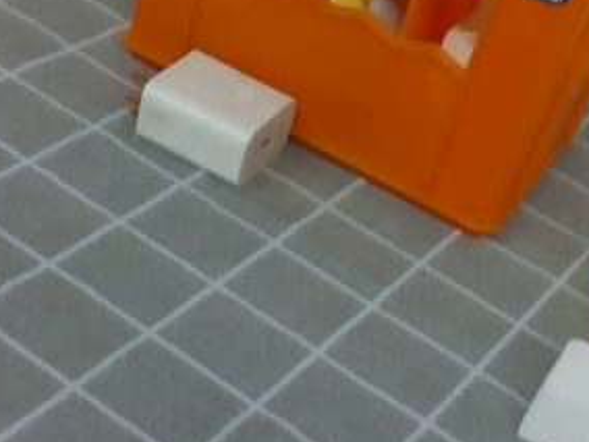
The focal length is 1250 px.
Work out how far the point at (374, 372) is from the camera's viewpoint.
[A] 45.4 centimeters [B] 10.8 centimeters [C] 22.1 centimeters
A

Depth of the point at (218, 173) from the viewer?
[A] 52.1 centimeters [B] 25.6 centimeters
A

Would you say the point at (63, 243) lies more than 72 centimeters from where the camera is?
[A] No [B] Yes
A

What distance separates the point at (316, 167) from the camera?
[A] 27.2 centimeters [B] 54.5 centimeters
B

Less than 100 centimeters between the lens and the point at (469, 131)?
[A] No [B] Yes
B

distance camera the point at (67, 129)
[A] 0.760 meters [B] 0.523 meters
B

